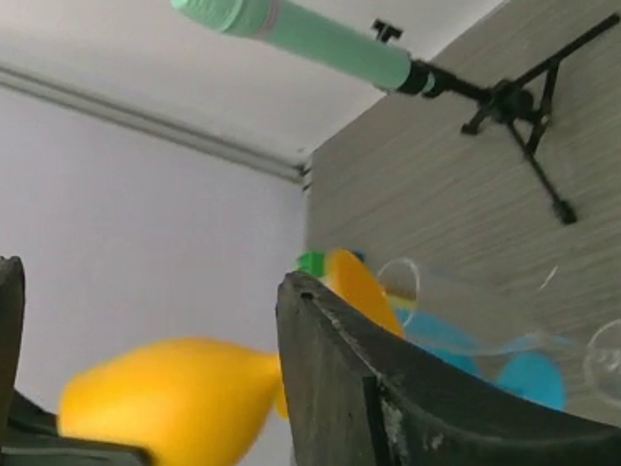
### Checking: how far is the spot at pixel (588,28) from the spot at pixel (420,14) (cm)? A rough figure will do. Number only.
22

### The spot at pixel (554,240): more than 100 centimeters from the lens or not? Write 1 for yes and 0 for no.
0

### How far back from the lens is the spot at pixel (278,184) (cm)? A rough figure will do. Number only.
121

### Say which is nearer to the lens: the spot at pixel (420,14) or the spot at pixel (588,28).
spot at pixel (588,28)

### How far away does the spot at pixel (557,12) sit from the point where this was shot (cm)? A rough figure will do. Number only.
76

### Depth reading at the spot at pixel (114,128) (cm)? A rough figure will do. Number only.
106

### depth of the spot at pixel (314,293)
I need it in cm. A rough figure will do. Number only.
13

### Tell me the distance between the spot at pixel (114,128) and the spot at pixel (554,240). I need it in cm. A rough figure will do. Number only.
66

